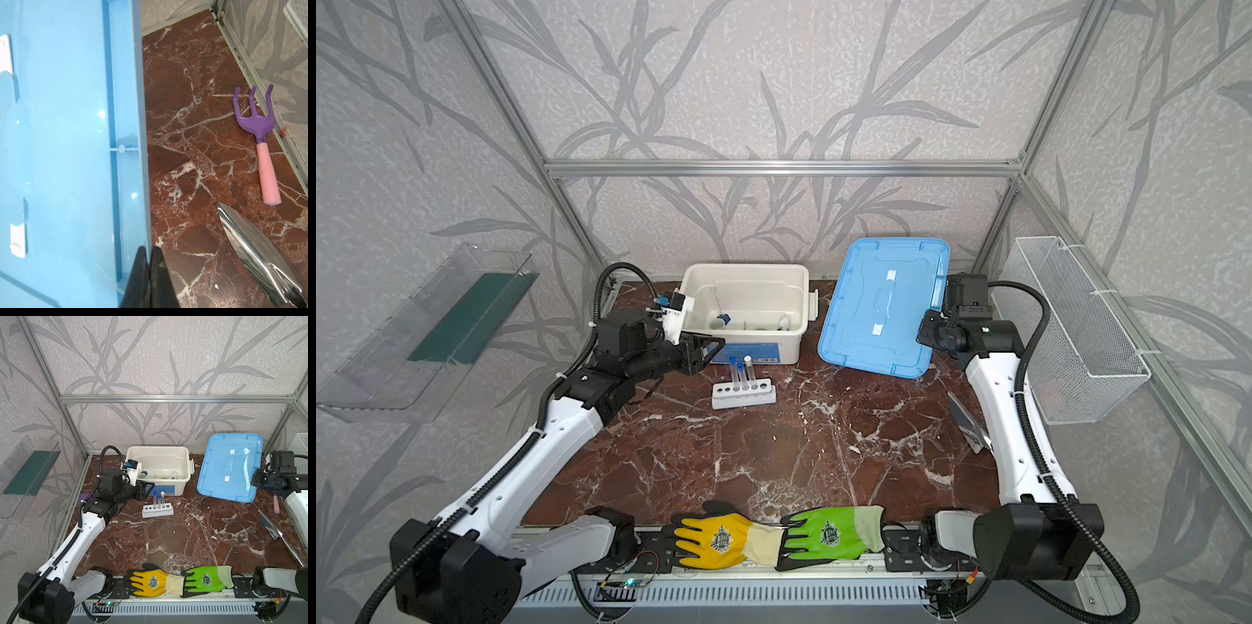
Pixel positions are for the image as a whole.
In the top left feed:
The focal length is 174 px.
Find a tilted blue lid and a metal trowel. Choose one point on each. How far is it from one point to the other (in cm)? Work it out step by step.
Tilted blue lid: pixel (40, 133), depth ≈ 13.1 cm
Metal trowel: pixel (253, 253), depth ≈ 29.0 cm
Gap in the image plane ≈ 31.0 cm
Depth gap = 29.0 − 13.1 = 15.9 cm
Total distance = √(gap in the image plane² + depth gap²) = √(31.0² + 15.9²) = 34.8 cm
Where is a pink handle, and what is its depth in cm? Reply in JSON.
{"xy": [269, 175], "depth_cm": 30.2}
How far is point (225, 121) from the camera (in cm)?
35.7
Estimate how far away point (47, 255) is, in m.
0.135
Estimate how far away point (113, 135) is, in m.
0.098
